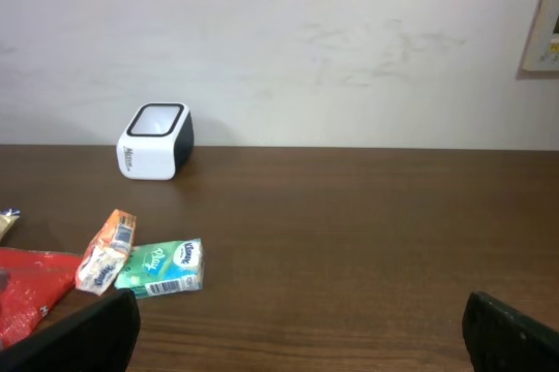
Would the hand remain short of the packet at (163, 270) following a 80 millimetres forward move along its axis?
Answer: Yes.
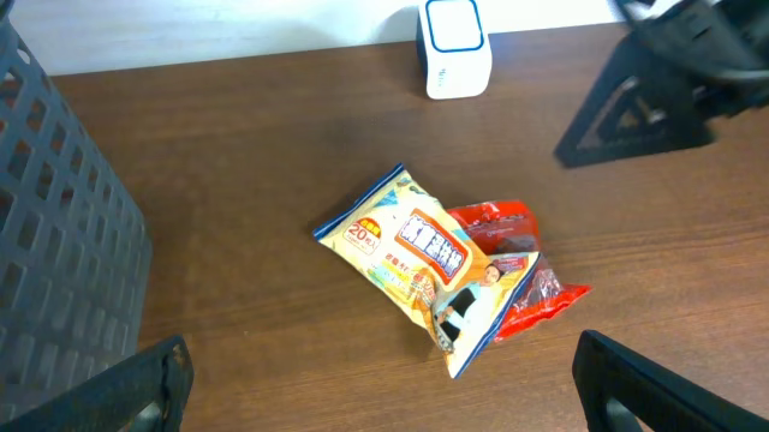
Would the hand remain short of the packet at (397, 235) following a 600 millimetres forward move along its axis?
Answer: No.
